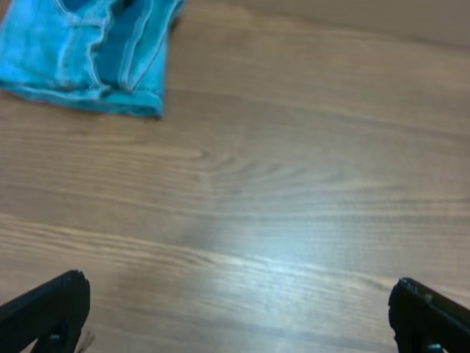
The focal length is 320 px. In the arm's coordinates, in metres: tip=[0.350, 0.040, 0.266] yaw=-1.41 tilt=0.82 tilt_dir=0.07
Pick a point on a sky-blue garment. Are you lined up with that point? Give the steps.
Sky-blue garment: pixel (78, 57)
Spot straight below the gripper: (217, 295)
Error right in the image ≈ -0.165 m
Error up in the image ≈ 0.246 m
Image right, in the arm's axes = (cos(yaw), sin(yaw)) = (cos(-1.41), sin(-1.41)) = (0.160, -0.987)
Image up, in the arm's axes = (-sin(yaw), cos(yaw)) = (0.987, 0.160)
Move = error right × image right + error up × image up = -0.165 × (0.160, -0.987) + 0.246 × (0.987, 0.160) = (0.216, 0.202) m
New position = tip + move = (0.350, 0.040) + (0.216, 0.202) = (0.566, 0.242) m
Distance to move = √(0.216² + 0.202²) = 0.296 m
Lined up (within 0.02 m)? 0.296 ≥ 0.02, so no
